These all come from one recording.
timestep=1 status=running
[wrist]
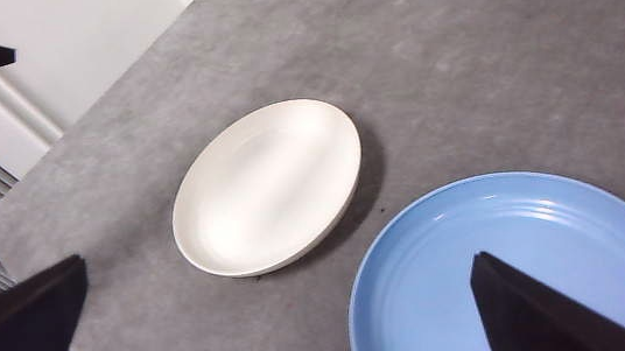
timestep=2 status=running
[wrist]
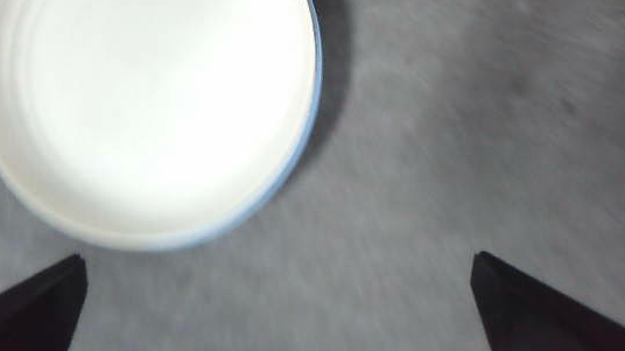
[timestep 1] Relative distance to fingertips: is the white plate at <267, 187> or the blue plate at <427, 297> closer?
the blue plate

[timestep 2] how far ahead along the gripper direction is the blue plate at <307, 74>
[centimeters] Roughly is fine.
16cm

